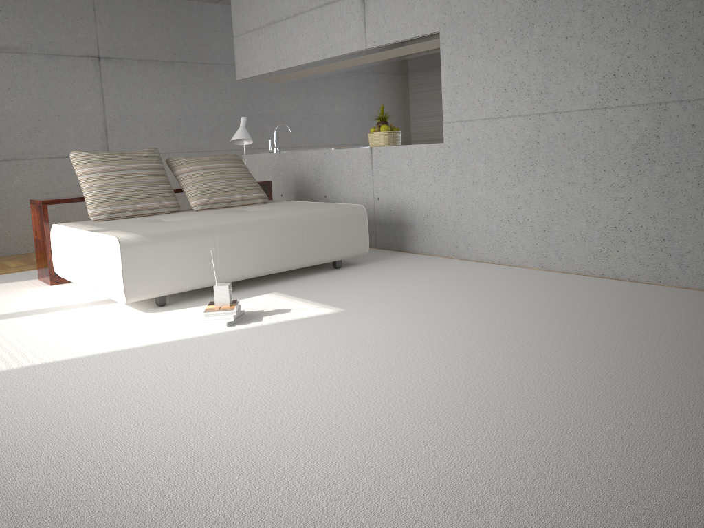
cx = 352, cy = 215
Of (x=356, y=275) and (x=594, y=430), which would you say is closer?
(x=594, y=430)

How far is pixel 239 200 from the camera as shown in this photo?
5721mm

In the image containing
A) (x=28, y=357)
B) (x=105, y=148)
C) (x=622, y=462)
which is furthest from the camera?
(x=105, y=148)

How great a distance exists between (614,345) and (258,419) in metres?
1.72

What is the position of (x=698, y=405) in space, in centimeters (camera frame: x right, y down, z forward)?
(127, 69, 222)

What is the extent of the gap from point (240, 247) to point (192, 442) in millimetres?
2376

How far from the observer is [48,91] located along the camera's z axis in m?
7.21

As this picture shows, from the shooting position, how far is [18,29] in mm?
6975

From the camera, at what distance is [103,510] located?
1.75 meters

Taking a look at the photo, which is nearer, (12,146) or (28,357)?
(28,357)

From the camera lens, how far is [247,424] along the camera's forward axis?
2259 millimetres

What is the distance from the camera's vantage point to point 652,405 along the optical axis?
2.24 meters

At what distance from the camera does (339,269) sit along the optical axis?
16.8ft

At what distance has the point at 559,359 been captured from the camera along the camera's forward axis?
275cm

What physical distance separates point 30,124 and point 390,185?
4.37 meters

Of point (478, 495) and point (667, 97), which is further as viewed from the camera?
point (667, 97)

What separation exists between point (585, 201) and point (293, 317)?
225 cm

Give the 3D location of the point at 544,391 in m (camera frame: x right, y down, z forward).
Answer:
(0.76, 0.70, 2.41)

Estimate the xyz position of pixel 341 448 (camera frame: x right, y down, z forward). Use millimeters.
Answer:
(-36, 782, 2039)

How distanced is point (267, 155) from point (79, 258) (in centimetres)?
332

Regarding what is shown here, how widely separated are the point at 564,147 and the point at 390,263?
173cm

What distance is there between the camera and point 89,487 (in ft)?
6.16

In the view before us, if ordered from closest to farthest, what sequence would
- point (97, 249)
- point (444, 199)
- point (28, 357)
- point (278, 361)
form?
point (278, 361) < point (28, 357) < point (97, 249) < point (444, 199)
